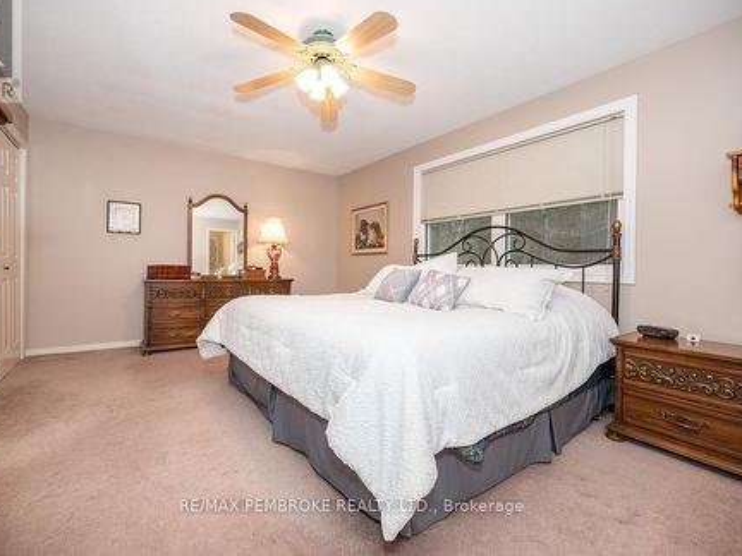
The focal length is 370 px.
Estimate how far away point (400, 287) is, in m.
2.883
